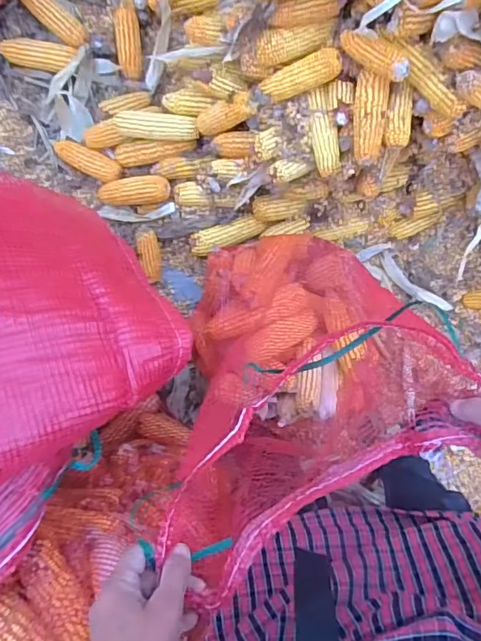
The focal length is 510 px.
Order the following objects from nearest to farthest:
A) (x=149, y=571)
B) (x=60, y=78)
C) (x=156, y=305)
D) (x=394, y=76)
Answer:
1. (x=149, y=571)
2. (x=156, y=305)
3. (x=394, y=76)
4. (x=60, y=78)

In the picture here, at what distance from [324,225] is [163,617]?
80.1 centimetres

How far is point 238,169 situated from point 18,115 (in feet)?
1.496

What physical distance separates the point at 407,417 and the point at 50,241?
2.643 ft

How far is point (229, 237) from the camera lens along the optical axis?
103.7 centimetres

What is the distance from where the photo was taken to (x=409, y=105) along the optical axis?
808mm

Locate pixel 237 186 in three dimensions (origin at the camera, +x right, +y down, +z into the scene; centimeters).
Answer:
(-0.5, -25.3, 96.6)

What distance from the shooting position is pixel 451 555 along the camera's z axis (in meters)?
0.536

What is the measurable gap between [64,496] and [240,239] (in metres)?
0.571

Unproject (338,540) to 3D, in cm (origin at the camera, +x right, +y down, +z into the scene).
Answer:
(12.3, 27.5, 63.2)

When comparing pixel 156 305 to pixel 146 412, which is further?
pixel 146 412

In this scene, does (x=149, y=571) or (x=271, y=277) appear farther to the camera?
(x=271, y=277)

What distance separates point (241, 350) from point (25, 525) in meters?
0.470

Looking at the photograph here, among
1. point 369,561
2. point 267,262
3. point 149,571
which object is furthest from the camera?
point 267,262

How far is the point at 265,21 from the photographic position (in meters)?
0.765

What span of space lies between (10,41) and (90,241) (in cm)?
53.7

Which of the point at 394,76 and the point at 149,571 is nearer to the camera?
the point at 149,571

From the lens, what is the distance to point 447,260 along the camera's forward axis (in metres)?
1.071

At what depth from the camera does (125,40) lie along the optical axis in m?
0.968

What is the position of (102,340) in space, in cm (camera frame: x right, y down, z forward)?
(-15.1, 2.2, 56.7)

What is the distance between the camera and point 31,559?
1.874 ft

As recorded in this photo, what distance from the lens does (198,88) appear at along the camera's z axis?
91.6 cm

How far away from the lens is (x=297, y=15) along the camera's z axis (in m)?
0.760
